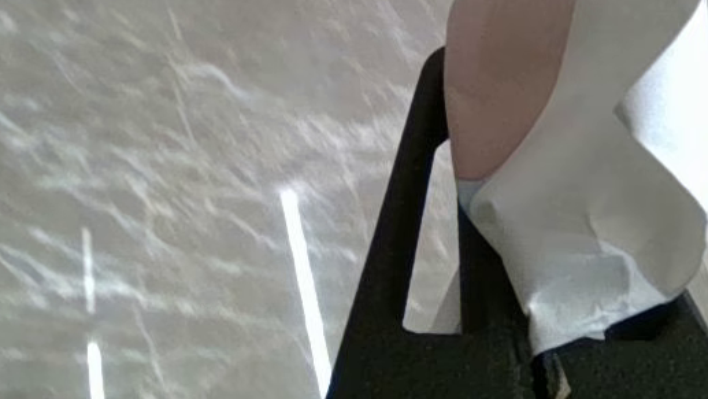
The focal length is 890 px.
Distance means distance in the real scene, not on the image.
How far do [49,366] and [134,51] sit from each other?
0.168 meters

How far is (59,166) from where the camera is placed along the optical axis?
0.386 m

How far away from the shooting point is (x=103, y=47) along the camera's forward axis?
43.2 centimetres

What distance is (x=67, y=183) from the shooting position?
15.19 inches

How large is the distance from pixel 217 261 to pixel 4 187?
0.099 metres

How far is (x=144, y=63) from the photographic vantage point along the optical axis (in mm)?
445

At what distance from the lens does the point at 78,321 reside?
36.1cm

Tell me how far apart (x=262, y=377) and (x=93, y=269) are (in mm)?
89

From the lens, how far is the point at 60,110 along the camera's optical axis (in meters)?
0.400

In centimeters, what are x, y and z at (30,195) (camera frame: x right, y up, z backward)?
(-13.1, 0.3, -37.1)

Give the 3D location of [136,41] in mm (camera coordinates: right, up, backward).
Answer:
(-109, 80, -449)

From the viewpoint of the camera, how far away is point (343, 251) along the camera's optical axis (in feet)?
1.572

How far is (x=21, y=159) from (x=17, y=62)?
0.050 m

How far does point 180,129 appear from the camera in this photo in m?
0.442
